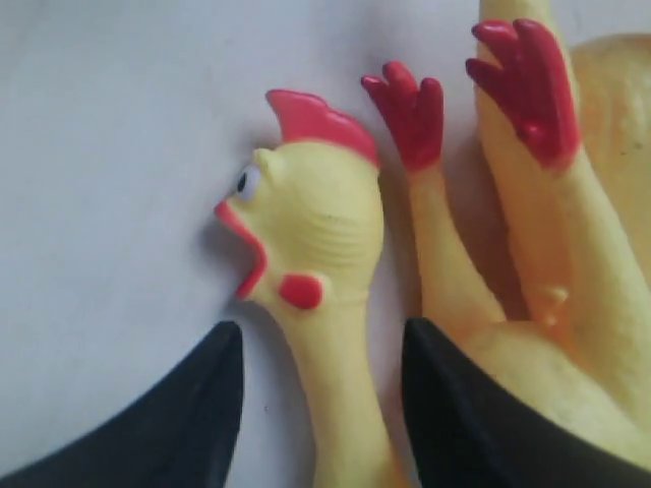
**How far should I advance the hand so its fingertips are level with the chicken at (306, 203)? Measure in cm. Number only.**
5.2

**left/right + up/down from the gripper axis to the chicken at (306, 203)
Measure in cm.**
0.4 left / 2.1 up

